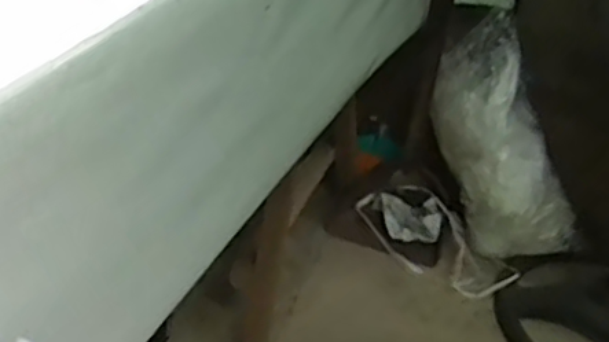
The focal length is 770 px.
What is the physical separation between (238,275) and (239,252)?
5.1 cm

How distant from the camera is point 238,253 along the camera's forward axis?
1.336m

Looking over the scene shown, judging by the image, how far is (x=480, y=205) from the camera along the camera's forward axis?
161.5 cm

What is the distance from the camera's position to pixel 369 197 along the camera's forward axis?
1.736m

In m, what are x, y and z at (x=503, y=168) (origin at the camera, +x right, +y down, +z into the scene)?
(0.404, -0.006, 1.552)

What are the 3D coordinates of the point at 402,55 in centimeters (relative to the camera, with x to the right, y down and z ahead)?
(20.3, -23.9, 159.1)

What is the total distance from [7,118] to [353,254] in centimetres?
120.0

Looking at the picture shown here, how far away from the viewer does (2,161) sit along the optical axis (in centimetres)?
47.4

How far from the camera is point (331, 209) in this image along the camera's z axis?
1.715 metres

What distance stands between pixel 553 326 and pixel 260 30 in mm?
944

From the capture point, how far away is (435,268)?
1695mm

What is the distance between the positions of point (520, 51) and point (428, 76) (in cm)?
19.1

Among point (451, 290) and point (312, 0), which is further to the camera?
point (451, 290)

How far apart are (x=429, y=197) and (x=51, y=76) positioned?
1311 mm

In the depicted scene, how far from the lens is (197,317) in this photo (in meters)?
1.406

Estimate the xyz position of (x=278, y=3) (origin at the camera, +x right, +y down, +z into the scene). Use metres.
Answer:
(-0.026, -0.170, 0.780)

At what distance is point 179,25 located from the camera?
0.619m

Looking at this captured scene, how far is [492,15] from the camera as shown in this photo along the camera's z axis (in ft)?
4.913

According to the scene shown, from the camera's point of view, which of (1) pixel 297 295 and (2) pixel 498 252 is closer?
(1) pixel 297 295

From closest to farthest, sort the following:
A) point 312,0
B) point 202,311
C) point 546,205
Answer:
point 312,0, point 202,311, point 546,205

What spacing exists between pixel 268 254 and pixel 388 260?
38.6 cm

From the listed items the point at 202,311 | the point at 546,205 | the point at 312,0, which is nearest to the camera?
the point at 312,0

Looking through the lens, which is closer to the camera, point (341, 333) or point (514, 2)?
point (341, 333)
